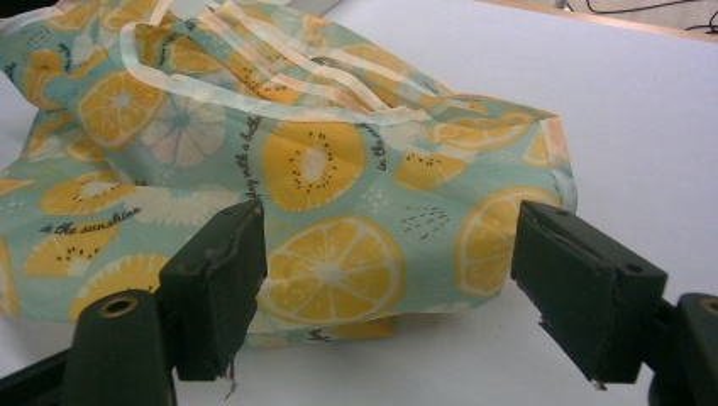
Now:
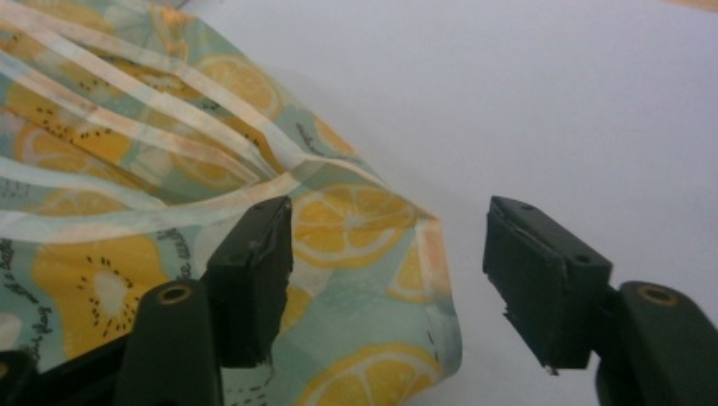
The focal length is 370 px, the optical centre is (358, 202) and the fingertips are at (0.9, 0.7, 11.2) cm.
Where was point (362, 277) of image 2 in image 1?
[501, 153]
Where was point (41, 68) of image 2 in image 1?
[250, 43]
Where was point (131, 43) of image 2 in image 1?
[283, 32]
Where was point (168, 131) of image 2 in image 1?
[329, 86]
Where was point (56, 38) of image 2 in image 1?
[257, 28]
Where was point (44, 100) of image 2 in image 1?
[249, 63]
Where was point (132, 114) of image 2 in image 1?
[300, 78]
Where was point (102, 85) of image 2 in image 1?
[281, 59]
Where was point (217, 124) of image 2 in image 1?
[362, 85]
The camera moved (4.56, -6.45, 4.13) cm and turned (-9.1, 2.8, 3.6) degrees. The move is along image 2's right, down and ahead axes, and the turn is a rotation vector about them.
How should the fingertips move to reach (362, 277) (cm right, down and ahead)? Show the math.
Same point in image 1: (501, 153)
Lens distortion: small
Corrected for the turn = (501, 153) rotated by (9.1, -2.8, -3.6) degrees = (480, 84)
Parallax in y = 84 - 277 = -193 px
Pixels from centre = 84 - 202 = -118 px
Depth = (focal length * move down - pixels from centre * move ahead) / parallax = (370 * (-6.45) - (-118) * 4.13) / (-193) = (-2386.5 - (-487.34)) / (-193) = -1899.16 / (-193) = 9.8 cm
Right of the camera = (x - centre x) * depth / focal length = (362 - 358) * 9.8 / 370 = 0.1 cm
Down from the camera = (y - centre y) * depth / focal length = (277 - 202) * 9.8 / 370 = 2.0 cm
From the fingertips = (right, down, depth) - fingertips = (0.1, 2.0, 9.8) - (0.9, 0.7, 11.2) = (-0.8, 1.3, -1.4) cm
If I closed now, would that point be between the fingertips? yes
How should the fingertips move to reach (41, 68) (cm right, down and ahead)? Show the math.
Same point in image 1: (250, 43)
Lens distortion: small
Corrected for the turn = (250, 43) rotated by (9.1, -2.8, -3.6) degrees = (207, -27)
Parallax in x = 207 - 41 = 166 px
Pixels from centre = 207 - 358 = -151 px
Depth = (focal length * move right - pixels from centre * move ahead) / parallax = (370 * 4.56 - (-151) * 4.13) / 166 = (1687.2 - (-623.63)) / 166 = 2310.83 / 166 = 13.9 cm
Right of the camera = (x - centre x) * depth / focal length = (41 - 358) * 13.9 / 370 = -11.9 cm
Down from the camera = (y - centre y) * depth / focal length = (68 - 202) * 13.9 / 370 = -5.0 cm
From the fingertips = (right, down, depth) - fingertips = (-11.9, -5.0, 13.9) - (0.9, 0.7, 11.2) = (-12.8, -5.7, 2.7) cm
If I closed now, would that point be between the fingertips? no
